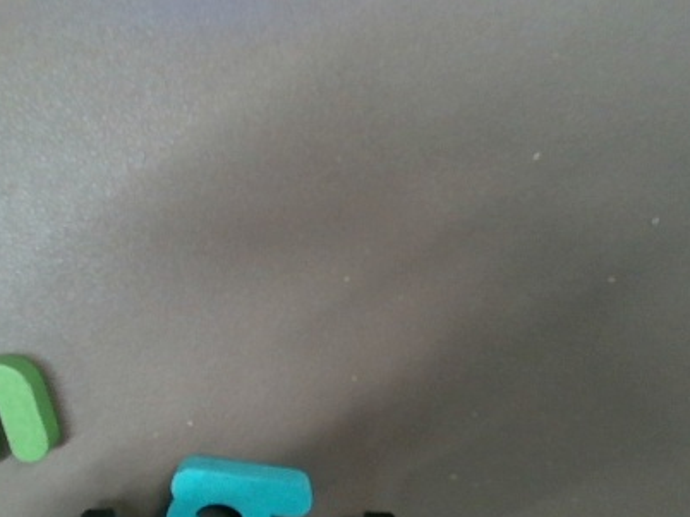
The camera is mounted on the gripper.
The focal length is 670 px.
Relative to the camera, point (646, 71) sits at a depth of 0.157 m.
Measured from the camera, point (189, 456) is 0.151 m away.
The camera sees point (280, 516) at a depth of 0.144 m.
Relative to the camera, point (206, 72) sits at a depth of 0.146 m.
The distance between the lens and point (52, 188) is 0.143 m.
